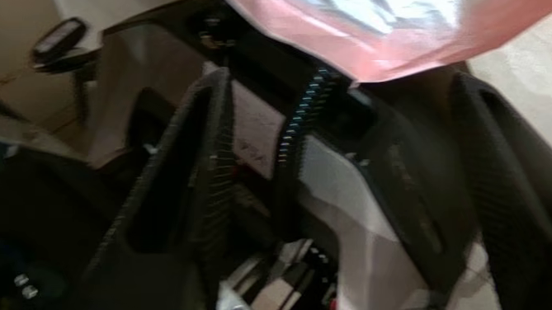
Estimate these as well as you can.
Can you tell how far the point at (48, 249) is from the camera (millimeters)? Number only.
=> 355
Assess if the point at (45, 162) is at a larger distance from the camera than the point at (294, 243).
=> no
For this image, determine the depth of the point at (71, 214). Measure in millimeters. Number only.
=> 387
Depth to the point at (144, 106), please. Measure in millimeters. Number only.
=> 583
